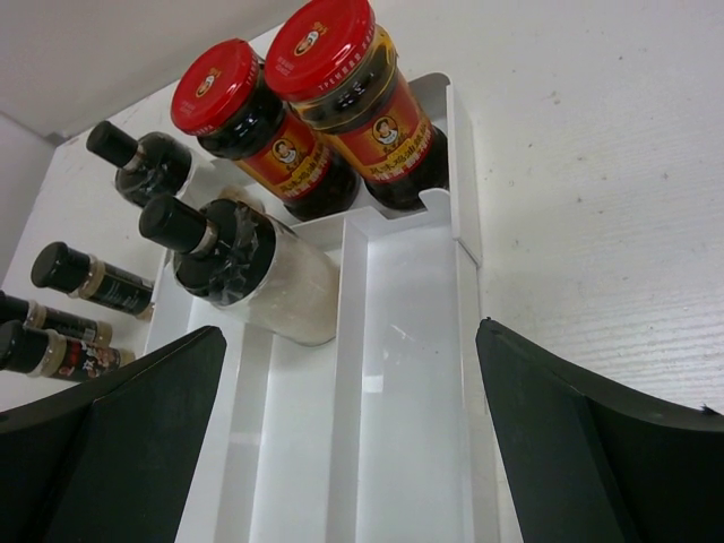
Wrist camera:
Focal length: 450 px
Query: how far in front of the tool tip is the white divided tray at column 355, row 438, along the approach
Result: ~1.8 centimeters.
Query: left shift needed to align gripper with the condiment bottle at column 240, row 260?
Result: Yes.
Query: left or right to line up w/ the dark black-capped bottle at column 36, row 353?
Result: Left.
Query: How deep is the condiment bottle at column 240, row 260 relative to the fingertips, in the gripper's pointing direction?
Result: ~7.5 centimeters.
Query: What's the approach distance from the fingertips to the dark black-capped bottle at column 36, row 353?
Result: ~10.0 centimeters.
